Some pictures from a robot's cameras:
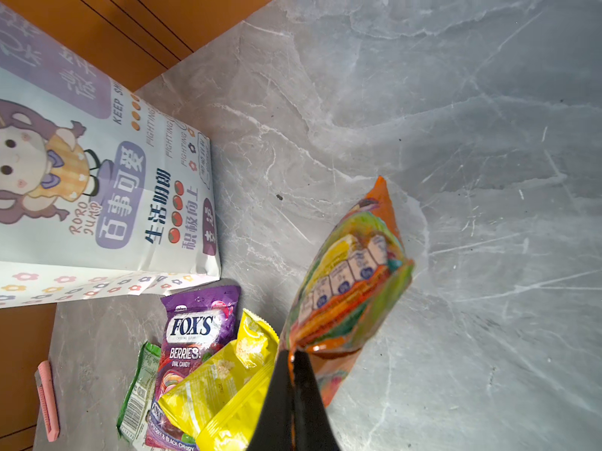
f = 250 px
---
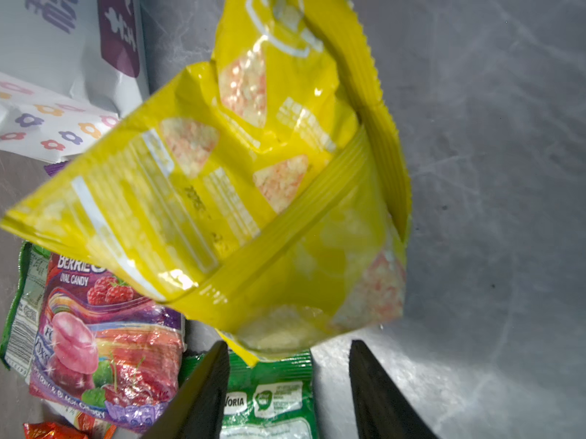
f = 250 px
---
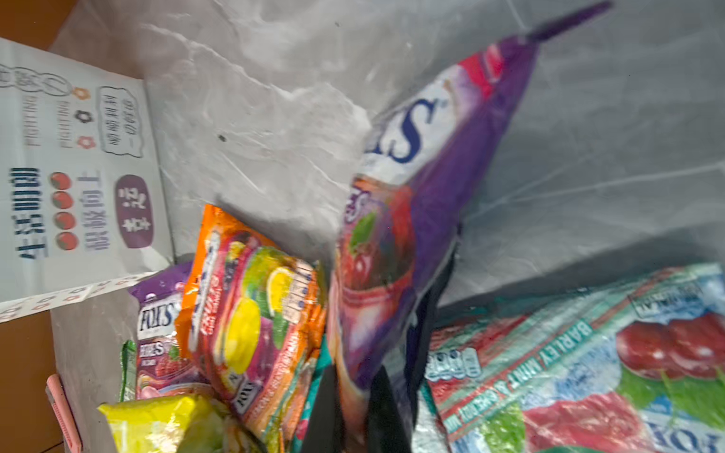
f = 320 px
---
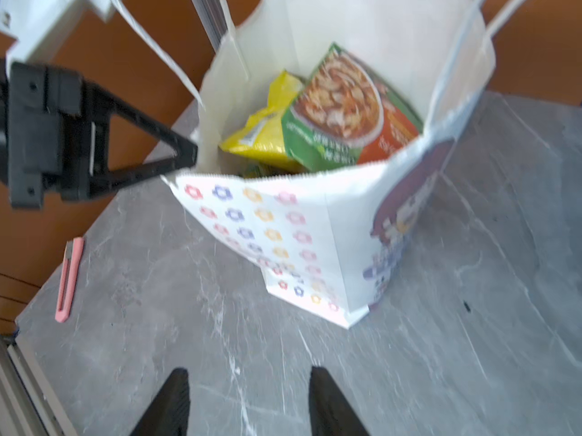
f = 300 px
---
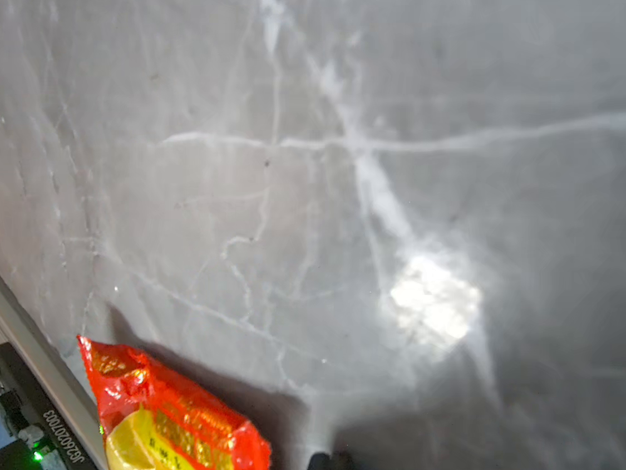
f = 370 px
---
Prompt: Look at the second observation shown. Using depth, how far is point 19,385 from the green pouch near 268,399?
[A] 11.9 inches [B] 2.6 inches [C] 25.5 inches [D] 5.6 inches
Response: [A] 11.9 inches

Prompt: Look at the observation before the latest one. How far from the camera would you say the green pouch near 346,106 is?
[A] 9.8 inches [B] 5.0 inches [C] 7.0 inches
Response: [A] 9.8 inches

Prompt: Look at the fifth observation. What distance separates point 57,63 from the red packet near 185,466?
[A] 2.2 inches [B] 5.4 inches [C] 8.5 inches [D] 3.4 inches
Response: [B] 5.4 inches

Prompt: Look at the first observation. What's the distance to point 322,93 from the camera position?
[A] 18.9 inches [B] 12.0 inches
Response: [B] 12.0 inches

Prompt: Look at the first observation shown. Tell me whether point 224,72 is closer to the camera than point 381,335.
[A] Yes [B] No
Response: [B] No

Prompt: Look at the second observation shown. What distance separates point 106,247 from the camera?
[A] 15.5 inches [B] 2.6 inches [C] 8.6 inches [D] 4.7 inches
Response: [B] 2.6 inches

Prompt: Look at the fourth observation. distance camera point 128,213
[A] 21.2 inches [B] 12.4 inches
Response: [A] 21.2 inches

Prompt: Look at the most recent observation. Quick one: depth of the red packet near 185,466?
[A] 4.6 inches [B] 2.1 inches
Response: [A] 4.6 inches

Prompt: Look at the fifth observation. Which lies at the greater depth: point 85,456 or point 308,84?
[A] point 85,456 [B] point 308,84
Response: [A] point 85,456

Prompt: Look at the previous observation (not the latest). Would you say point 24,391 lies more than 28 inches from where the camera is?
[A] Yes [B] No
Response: [B] No

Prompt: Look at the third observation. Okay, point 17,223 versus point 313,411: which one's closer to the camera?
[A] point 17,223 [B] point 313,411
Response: [B] point 313,411

